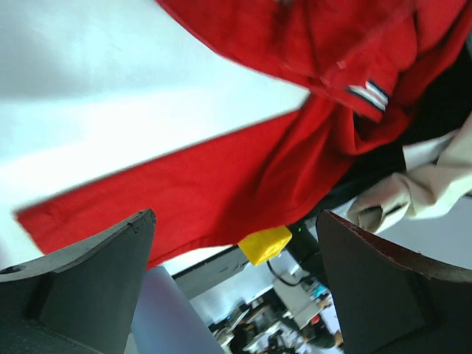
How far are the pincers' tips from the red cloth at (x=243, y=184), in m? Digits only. 0.178
